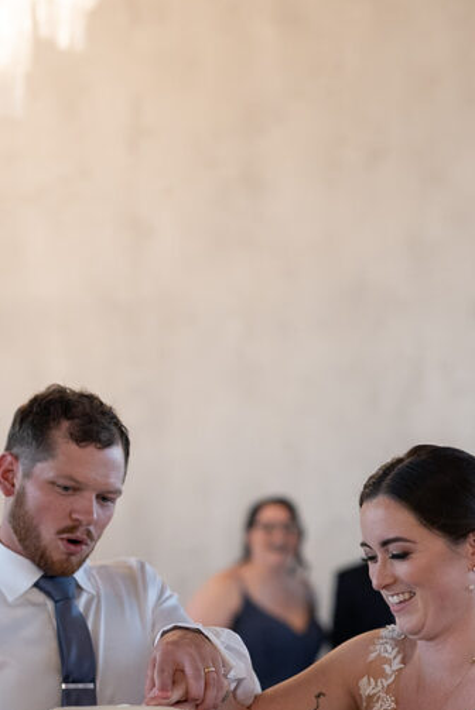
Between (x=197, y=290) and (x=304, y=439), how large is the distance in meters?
0.84

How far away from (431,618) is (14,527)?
2.51ft

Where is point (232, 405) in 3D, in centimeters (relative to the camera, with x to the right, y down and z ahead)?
(-2, 23, 707)

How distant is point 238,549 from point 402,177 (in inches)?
74.0

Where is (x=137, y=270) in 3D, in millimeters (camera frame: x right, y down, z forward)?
(-453, -384, 7048)

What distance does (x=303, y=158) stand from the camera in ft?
23.6

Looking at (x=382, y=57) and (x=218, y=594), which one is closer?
(x=218, y=594)

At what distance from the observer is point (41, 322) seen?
697 cm

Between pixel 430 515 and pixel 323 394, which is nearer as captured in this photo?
pixel 430 515

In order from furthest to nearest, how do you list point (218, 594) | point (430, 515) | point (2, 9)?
point (218, 594) → point (2, 9) → point (430, 515)

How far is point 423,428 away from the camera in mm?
7211

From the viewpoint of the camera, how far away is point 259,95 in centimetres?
719

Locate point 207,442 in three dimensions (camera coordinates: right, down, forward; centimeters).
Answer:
(-14, 40, 704)

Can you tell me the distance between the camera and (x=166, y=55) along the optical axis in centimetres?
715

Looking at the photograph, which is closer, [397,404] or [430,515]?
[430,515]

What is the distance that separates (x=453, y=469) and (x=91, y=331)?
443 cm

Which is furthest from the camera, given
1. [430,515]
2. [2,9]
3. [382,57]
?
[382,57]

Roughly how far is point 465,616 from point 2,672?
0.83m

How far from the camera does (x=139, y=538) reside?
22.9 feet

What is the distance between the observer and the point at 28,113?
705cm

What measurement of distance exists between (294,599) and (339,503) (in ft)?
2.92

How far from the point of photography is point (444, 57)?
7339 mm

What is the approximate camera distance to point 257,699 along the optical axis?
9.47ft
